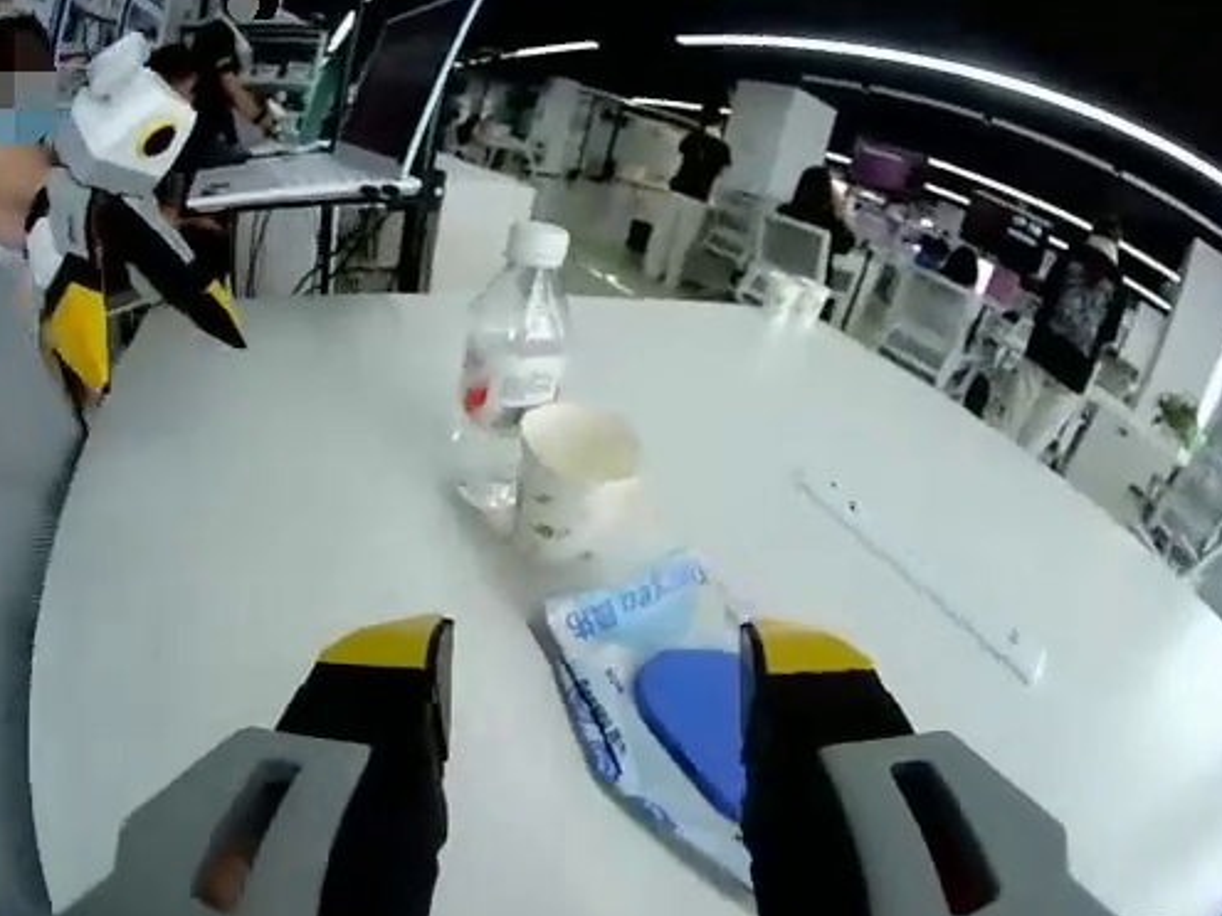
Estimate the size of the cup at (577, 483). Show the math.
Actual span ≈ 8.6 cm
Endpoints: (572, 558), (584, 406)
Span in pixels = √((584 − 572)² + (558 − 406)²) = 152 px
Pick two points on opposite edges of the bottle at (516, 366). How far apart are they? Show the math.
Actual span ≈ 5.5 cm
Endpoints: (466, 360), (561, 372)
Span in pixels = √((561 − 466)² + (372 − 360)²) = 96 px
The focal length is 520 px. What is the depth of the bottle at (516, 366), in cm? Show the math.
Depth = focal length × actual span ÷ span in pixels = 520 × 5.5 ÷ 96 = 29.8 cm
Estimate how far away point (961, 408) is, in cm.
77.9
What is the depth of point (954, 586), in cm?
33.9
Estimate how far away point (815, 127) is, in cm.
476.9
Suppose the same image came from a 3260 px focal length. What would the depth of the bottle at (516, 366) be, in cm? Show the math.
Depth = focal length × actual span ÷ span in pixels = 3260 × 5.5 ÷ 96 = 186.8 cm
